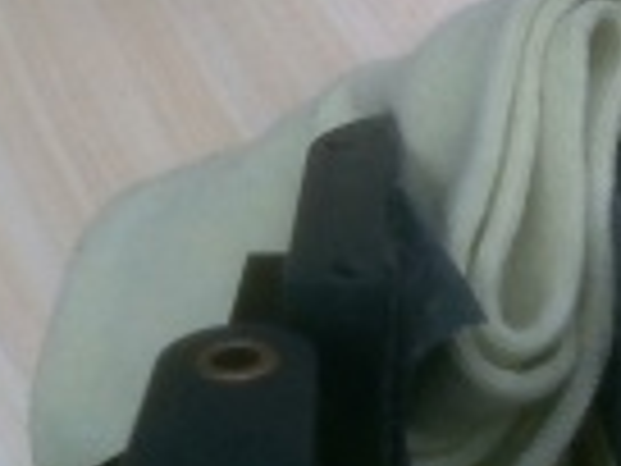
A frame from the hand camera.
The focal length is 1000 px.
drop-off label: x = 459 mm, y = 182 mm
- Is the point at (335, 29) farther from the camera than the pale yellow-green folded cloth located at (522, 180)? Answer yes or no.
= yes
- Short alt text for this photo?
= Gripper at a soft fabric item
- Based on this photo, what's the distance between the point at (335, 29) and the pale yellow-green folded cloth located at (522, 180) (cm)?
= 12.7
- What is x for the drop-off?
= 459 mm
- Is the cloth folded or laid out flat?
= It is folded over in layers on the right side.
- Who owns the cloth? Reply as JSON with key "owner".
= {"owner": "can't tell from the photo"}
